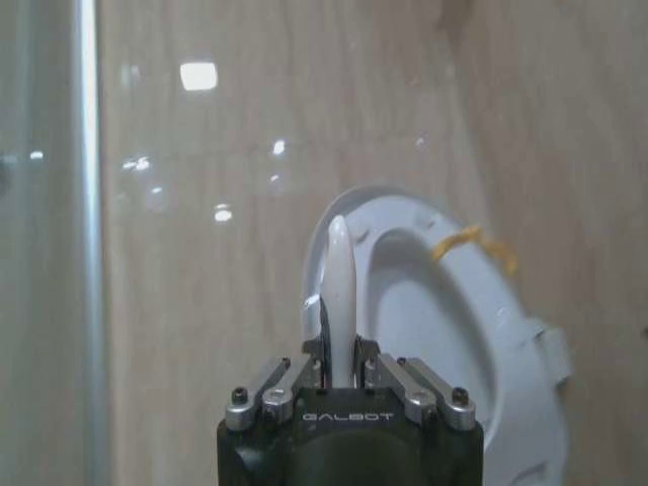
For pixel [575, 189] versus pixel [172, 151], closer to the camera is pixel [575, 189].
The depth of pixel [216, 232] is 80 centimetres.
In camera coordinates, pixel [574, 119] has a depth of 71 centimetres.
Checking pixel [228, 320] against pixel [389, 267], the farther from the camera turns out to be pixel [228, 320].
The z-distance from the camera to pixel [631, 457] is 65 centimetres.
